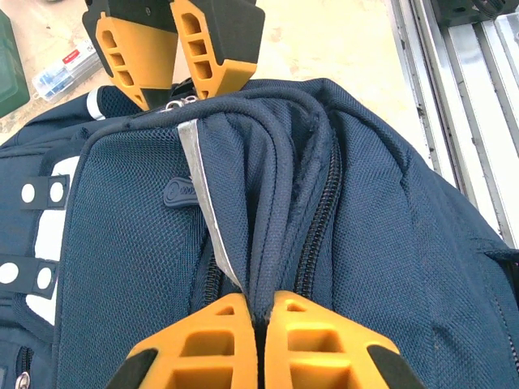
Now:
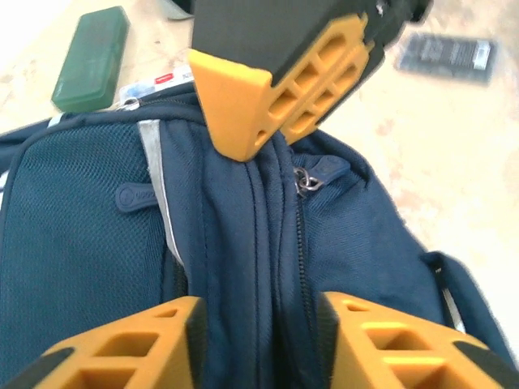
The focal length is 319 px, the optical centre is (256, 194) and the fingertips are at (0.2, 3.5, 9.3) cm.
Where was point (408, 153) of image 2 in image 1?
[299, 49]
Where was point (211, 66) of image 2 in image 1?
out of view
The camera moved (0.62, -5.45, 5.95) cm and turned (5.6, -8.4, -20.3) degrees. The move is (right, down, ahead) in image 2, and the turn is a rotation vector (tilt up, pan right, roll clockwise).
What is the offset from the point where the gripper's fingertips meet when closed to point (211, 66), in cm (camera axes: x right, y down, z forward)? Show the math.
Same point in image 1: out of view, so can't triangulate
Depth: about 9.3 cm
Right of the camera = (x - centre x) * depth / focal length = (211 - 256) * 9.3 / 319 = -1.3 cm
Down from the camera = (y - centre y) * depth / focal length = (66 - 194) * 9.3 / 319 = -3.7 cm
Offset = (right, down, depth) - fingertips = (-1.3, -3.7, 9.3) - (0.2, 3.5, 9.3) = (-1.5, -7.2, 0.0) cm
Between the fingers? no
